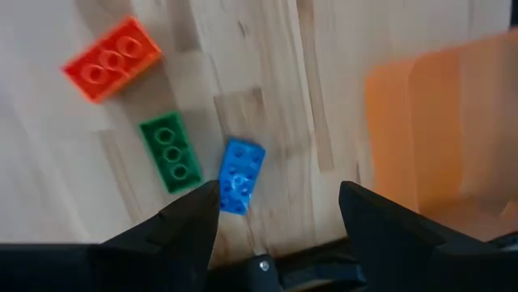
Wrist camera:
* **measured depth of the studded blue brick at column 241, row 176 (inches):** 9
* **the green brick at column 171, row 152 camera range (inches):** 9
* **Distance (the green brick at column 171, row 152, the red-orange brick at column 112, row 58) (inches):** 3
